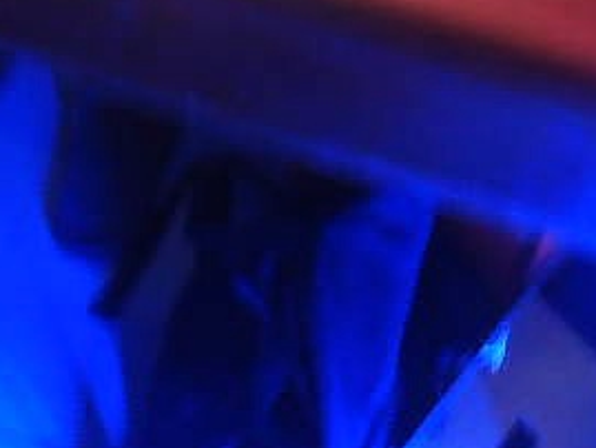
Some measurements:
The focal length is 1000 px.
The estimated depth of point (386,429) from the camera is 0.68 meters.
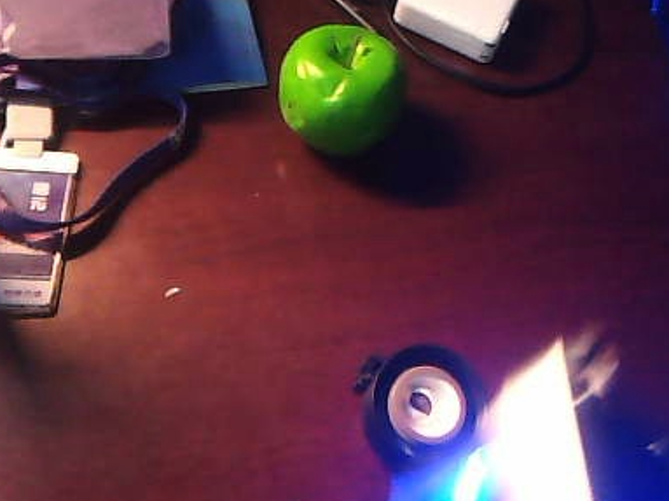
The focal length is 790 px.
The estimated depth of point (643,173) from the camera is 0.54 meters.
